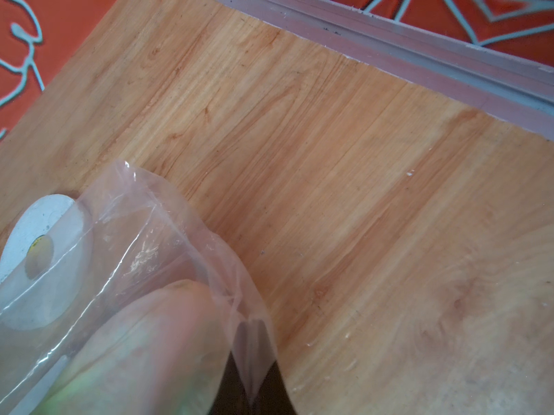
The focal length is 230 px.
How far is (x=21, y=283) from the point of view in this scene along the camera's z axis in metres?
0.21

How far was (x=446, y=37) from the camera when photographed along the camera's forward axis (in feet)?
0.74

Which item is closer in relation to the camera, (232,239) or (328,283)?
(328,283)

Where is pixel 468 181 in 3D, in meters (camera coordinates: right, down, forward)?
(0.112, -0.014, 0.151)

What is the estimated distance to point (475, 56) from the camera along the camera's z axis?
0.694 feet

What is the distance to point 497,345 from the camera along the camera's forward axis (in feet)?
0.42

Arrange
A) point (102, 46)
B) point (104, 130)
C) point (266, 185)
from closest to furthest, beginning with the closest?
point (266, 185) < point (104, 130) < point (102, 46)

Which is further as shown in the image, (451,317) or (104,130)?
(104,130)

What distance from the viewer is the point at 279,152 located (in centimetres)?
18.5

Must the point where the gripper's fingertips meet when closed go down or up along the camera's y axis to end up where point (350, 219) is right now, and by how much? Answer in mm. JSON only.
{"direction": "up", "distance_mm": 41}

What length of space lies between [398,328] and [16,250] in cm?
35.3

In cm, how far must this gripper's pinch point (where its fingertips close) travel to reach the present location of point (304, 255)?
7.3

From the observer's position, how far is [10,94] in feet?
0.99

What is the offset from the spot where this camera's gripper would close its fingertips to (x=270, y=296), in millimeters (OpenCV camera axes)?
(5, 7, 62)

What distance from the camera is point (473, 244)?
0.14m

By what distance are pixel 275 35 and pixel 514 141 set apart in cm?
19.5

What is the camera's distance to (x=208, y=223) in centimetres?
18.4

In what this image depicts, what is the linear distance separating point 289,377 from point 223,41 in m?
0.28

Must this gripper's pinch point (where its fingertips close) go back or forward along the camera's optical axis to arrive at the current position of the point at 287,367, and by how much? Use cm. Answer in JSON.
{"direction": "forward", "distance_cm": 4.9}

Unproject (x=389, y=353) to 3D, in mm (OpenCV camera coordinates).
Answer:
(60, 75, 136)

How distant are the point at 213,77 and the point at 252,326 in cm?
22.1

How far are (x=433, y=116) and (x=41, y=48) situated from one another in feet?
1.64

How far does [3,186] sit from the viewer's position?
0.882 feet

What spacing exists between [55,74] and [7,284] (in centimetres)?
30.5

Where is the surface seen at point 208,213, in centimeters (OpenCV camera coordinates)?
(-5.7, 0.4, 18.6)

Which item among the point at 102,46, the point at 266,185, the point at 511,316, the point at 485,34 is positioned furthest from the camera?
the point at 102,46

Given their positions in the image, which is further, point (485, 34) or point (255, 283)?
point (485, 34)
